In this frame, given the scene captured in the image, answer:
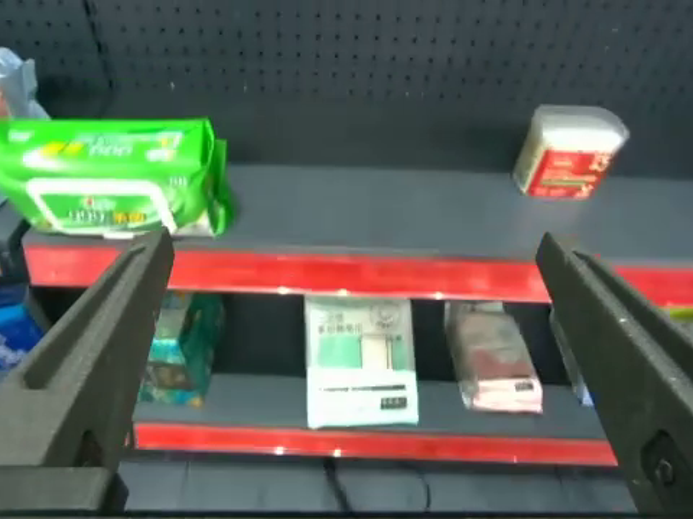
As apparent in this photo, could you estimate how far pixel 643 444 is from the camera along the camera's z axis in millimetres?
92

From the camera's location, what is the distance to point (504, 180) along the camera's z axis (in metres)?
0.56

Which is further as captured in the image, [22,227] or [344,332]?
[344,332]

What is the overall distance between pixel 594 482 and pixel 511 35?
1.03m

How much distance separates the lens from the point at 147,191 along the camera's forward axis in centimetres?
39.7

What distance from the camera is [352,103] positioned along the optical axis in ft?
2.26

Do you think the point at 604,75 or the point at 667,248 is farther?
the point at 604,75

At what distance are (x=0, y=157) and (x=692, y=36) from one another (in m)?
0.81

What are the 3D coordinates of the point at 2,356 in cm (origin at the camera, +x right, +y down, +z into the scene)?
(-62.5, 17.7, 82.2)

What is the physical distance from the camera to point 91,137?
0.40 metres

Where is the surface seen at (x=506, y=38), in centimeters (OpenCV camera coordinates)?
(21.0, -29.4, 64.8)

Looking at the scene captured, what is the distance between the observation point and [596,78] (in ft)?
2.24

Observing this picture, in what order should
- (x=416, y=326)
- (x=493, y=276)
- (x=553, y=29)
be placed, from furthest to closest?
(x=416, y=326) > (x=553, y=29) > (x=493, y=276)

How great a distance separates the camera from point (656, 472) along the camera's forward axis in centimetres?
8.8

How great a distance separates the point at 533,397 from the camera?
79.9cm

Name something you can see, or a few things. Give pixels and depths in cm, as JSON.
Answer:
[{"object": "green wipes pack", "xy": [104, 176], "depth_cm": 38.7}, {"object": "small red-and-white tub", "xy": [571, 152], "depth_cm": 49.1}]

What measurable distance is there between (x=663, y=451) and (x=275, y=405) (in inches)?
30.74

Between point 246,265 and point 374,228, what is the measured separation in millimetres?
133
